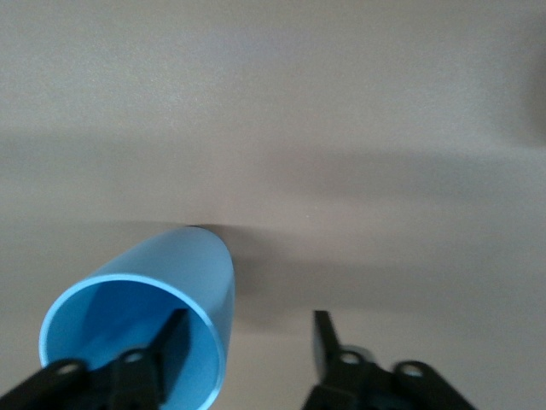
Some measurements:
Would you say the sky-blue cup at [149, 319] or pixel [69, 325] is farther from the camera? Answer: Farther: the sky-blue cup at [149, 319]
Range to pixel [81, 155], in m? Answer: Pixel [81, 155] sits about 0.223 m away.
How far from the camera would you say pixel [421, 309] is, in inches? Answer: 9.8 in from the camera.
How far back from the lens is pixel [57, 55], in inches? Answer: Pixel [57, 55] sits about 8.2 in away.
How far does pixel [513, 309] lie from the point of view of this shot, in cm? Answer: 24.7 cm or so.
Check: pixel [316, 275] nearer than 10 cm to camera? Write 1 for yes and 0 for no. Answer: 0
